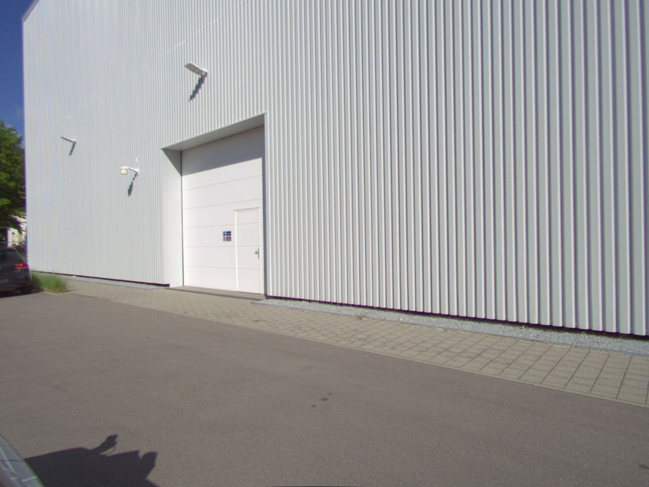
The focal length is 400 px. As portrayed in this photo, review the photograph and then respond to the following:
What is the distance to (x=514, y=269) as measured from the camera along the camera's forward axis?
599 centimetres

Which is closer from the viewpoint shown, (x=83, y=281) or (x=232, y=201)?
(x=232, y=201)

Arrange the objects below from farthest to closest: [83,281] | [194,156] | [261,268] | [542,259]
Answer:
1. [83,281]
2. [194,156]
3. [261,268]
4. [542,259]

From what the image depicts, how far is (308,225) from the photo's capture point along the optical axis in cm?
867

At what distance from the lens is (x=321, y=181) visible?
8.39 m

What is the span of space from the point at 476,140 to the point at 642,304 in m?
3.05

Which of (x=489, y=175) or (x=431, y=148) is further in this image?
(x=431, y=148)

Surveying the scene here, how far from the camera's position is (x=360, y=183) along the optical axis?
7783 mm

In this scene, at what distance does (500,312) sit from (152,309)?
22.9ft

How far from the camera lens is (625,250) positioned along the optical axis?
516cm

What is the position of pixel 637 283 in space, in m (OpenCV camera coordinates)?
(3.86, 0.48, 5.06)

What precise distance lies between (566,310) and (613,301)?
1.81ft

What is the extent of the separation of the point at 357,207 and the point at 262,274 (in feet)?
12.9

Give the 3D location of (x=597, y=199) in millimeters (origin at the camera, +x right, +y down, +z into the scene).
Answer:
(3541, -554, 5310)

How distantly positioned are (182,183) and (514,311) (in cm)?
1082

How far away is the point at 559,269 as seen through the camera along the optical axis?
18.4ft

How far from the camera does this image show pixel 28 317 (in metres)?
8.57

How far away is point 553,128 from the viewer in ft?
18.4

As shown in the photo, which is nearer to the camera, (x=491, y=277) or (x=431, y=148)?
(x=491, y=277)

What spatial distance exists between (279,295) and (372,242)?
279 centimetres

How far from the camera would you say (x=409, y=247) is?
710cm

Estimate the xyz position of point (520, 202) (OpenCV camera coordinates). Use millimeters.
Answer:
(2865, -578, 5968)

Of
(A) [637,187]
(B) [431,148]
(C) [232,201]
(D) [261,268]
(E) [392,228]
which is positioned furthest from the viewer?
(C) [232,201]
